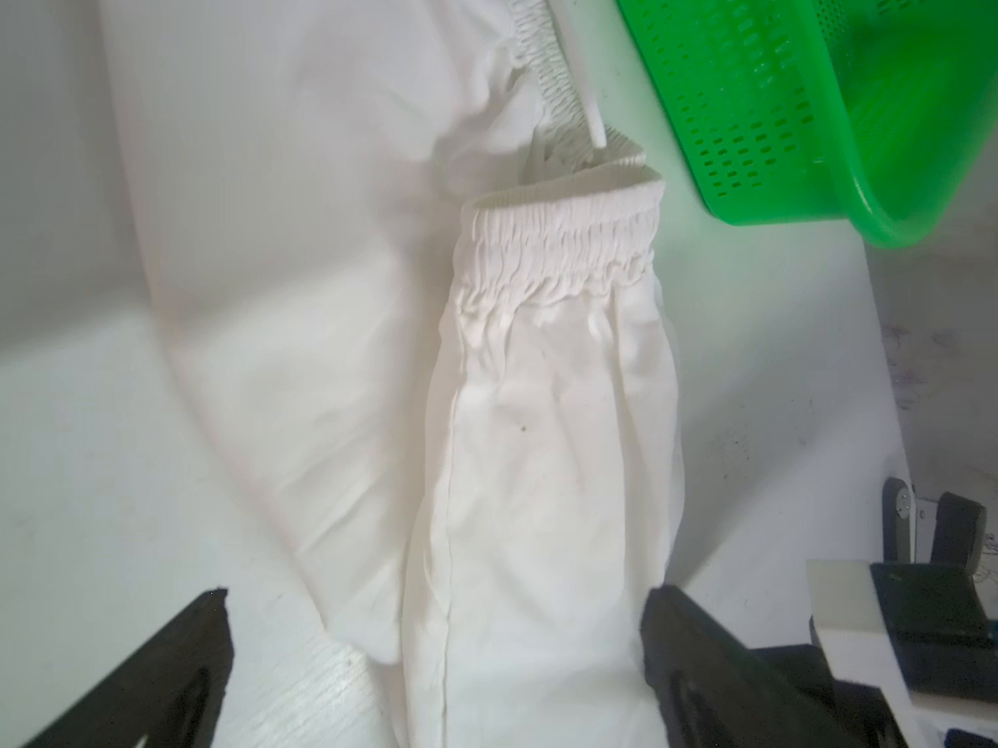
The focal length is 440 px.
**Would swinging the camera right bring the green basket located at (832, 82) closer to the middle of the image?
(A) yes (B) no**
A

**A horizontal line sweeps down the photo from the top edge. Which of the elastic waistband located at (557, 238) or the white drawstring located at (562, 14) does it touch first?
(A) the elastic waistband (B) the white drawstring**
B

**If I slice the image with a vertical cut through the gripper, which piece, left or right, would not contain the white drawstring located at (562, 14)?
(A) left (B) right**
A

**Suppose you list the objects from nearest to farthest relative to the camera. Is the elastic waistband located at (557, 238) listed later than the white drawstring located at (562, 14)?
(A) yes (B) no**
B

